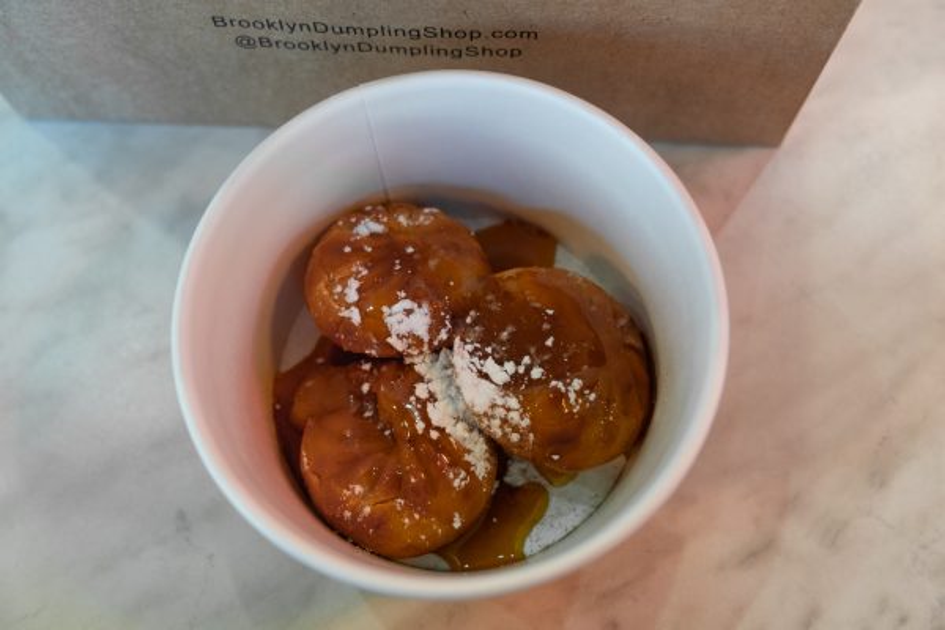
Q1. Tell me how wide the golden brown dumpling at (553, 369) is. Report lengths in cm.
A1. 4.1 centimeters

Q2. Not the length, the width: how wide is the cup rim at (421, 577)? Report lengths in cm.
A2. 9.3 centimeters

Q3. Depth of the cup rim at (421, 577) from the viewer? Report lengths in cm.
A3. 21.8 centimeters

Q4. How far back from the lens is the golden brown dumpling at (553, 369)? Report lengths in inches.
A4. 9.5 inches

